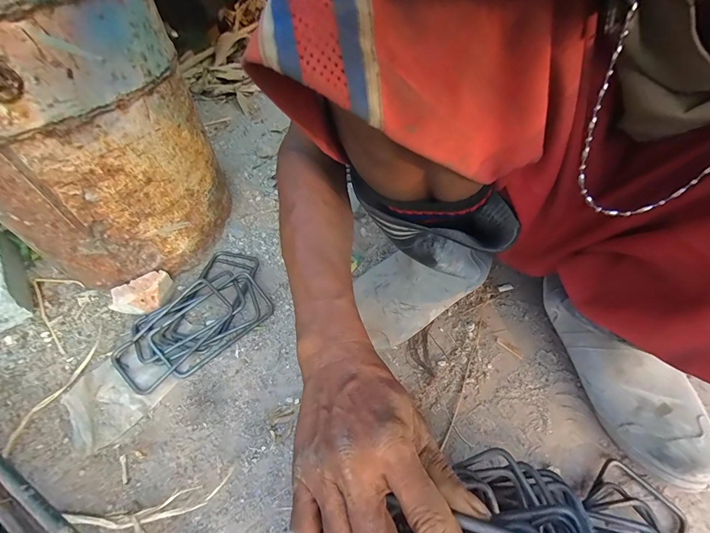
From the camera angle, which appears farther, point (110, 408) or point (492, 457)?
point (110, 408)

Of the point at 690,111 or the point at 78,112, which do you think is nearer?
the point at 690,111

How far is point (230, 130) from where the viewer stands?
29.20 inches

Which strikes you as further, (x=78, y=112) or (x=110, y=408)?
(x=110, y=408)

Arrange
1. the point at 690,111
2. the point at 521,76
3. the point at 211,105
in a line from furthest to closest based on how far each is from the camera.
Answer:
the point at 211,105
the point at 690,111
the point at 521,76

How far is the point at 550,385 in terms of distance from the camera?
0.402 metres

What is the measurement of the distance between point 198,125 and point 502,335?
1.595 ft

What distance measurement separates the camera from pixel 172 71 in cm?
38.3

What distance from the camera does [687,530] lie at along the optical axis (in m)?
0.311

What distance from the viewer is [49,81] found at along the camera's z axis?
11.26 inches

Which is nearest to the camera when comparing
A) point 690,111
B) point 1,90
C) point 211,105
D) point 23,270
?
point 690,111

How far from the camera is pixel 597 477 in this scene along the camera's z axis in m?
0.332

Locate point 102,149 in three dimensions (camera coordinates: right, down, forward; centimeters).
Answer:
(-25.6, -11.9, 33.9)

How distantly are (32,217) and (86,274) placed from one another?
0.105 m

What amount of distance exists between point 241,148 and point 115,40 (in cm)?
39.2

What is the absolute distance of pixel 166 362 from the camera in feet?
1.341

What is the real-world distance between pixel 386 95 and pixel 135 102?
34.3cm

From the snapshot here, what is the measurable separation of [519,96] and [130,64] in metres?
0.367

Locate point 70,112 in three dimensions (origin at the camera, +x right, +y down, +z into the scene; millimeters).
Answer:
(-261, -141, 307)

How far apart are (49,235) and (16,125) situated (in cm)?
14.0

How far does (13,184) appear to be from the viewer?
32.7cm

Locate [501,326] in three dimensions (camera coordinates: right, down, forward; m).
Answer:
(0.196, 0.081, 0.449)

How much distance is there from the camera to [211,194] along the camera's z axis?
1.595 feet
